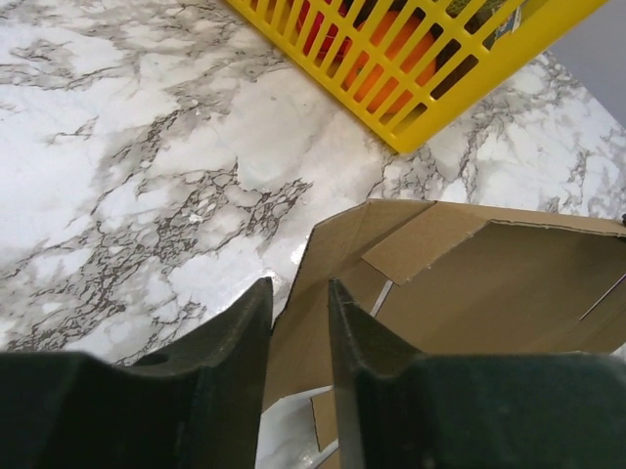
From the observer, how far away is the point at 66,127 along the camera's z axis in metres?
0.229

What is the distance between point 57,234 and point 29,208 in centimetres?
2.1

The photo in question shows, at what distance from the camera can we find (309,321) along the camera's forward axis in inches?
6.57

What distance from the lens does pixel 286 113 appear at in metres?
0.308

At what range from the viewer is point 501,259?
0.197 meters

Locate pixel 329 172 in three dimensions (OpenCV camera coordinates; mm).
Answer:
(11, -52, 300)

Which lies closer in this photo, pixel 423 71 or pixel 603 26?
pixel 423 71

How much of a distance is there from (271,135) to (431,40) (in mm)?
129

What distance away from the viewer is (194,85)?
28.2cm

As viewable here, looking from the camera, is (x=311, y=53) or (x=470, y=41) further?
(x=311, y=53)

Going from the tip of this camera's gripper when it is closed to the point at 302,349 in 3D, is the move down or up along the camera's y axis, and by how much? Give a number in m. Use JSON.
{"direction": "down", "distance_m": 0.033}

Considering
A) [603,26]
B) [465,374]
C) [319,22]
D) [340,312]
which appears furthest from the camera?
[603,26]

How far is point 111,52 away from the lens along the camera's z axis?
265 millimetres

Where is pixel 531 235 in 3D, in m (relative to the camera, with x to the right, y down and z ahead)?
(0.111, -0.002, 0.196)

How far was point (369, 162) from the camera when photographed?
323 mm

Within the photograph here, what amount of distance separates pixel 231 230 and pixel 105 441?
21.1cm

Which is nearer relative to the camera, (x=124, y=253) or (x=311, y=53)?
(x=124, y=253)

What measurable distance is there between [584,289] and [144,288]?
0.907 feet

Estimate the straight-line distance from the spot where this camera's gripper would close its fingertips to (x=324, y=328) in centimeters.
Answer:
4.1

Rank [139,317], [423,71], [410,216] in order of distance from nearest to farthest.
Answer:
[410,216], [139,317], [423,71]

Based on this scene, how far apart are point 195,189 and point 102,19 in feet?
0.493

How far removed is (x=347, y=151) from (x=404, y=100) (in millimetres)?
60

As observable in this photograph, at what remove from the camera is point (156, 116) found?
25.7 cm

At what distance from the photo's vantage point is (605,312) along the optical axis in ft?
0.920

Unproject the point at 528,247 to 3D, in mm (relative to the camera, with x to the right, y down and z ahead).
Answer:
(112, 5, 201)

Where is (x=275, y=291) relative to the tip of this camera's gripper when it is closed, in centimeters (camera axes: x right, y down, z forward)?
(-1.9, 1.4, 9.0)

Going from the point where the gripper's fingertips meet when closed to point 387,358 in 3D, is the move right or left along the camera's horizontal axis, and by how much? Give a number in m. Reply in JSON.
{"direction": "right", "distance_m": 0.020}
